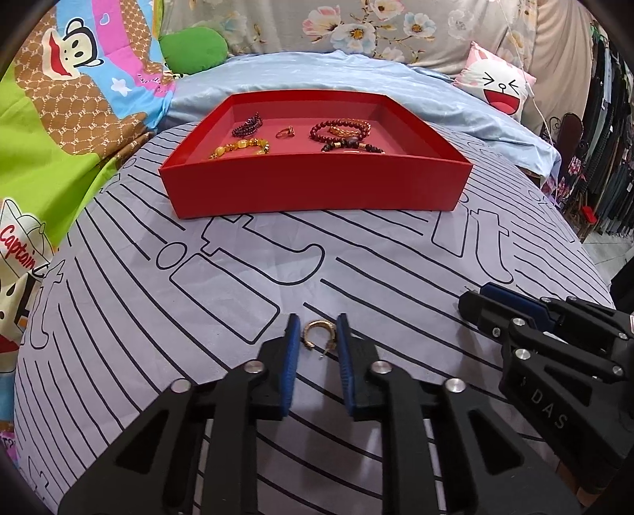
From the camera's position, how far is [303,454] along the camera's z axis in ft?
0.277

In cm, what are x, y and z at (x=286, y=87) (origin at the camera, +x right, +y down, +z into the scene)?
(-6.1, -33.4, 39.3)

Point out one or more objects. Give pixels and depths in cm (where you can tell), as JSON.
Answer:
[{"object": "blue sheet", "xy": [356, 71], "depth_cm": 58.5}, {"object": "gold hoop earring", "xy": [317, 332]}, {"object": "small ring", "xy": [285, 132]}, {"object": "red tray", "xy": [317, 190], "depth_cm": 16.8}, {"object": "pink face pillow", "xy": [500, 87]}]

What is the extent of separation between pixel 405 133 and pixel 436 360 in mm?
262

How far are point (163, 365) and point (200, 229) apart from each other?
0.342 feet

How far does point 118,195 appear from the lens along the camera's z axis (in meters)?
0.202

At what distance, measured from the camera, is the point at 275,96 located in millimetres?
301

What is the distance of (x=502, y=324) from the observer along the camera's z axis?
9.4cm

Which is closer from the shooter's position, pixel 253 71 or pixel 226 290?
pixel 226 290

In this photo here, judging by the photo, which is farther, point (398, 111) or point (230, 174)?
point (398, 111)

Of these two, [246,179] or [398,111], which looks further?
[398,111]

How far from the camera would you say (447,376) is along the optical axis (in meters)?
0.108

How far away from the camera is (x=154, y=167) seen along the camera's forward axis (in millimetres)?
238

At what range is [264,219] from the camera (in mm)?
178

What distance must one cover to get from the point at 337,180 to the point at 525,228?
0.705 ft

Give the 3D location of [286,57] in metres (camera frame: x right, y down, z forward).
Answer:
(-0.134, -0.872, 0.789)

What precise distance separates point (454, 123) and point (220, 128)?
51.0cm

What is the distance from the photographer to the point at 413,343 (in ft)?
0.400
